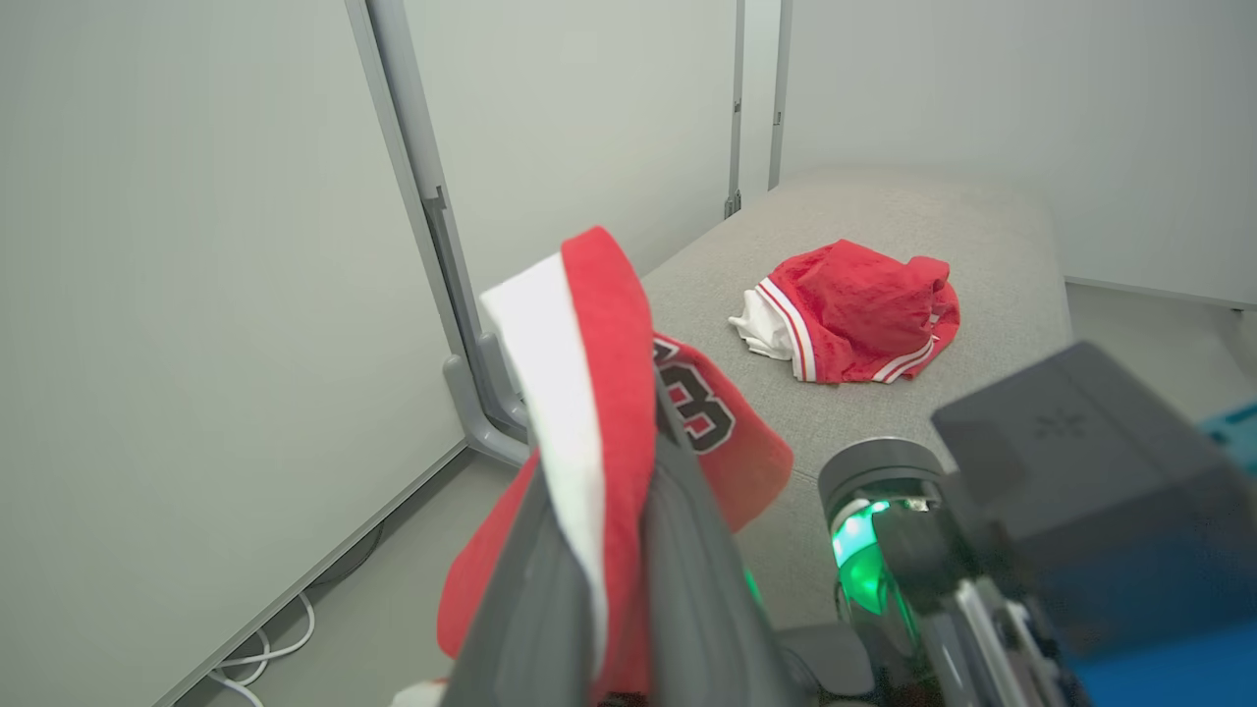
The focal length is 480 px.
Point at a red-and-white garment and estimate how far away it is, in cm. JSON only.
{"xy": [854, 313], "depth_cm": 44.9}
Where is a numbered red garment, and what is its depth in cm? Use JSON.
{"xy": [609, 323], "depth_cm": 8.1}
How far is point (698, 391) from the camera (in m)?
0.118
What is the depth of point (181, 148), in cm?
44.7
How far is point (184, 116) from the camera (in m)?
0.443
